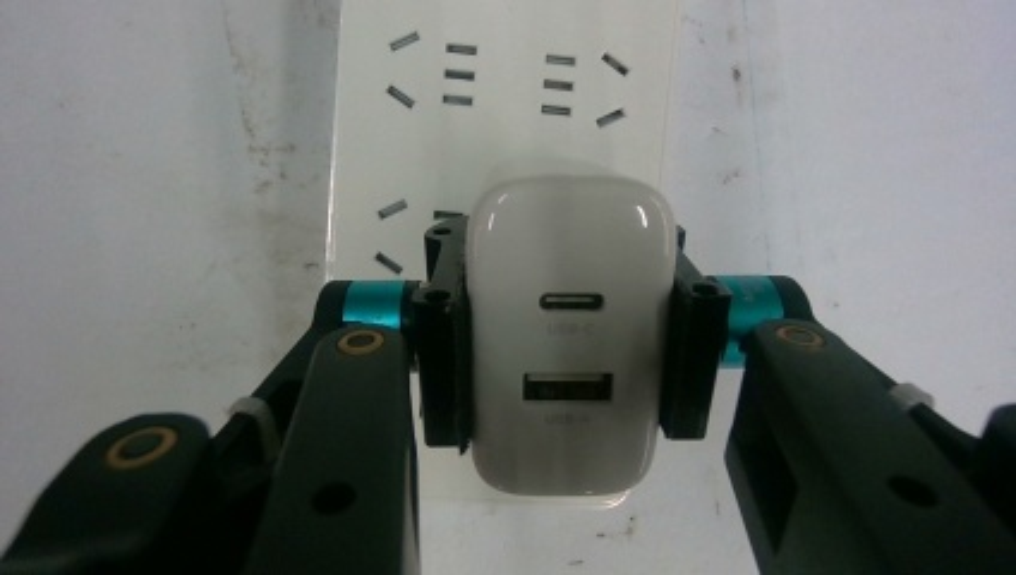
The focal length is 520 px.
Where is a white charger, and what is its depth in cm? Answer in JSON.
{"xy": [573, 233], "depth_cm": 8.7}
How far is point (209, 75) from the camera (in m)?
0.155
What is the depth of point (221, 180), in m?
0.158
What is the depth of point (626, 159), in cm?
13.6
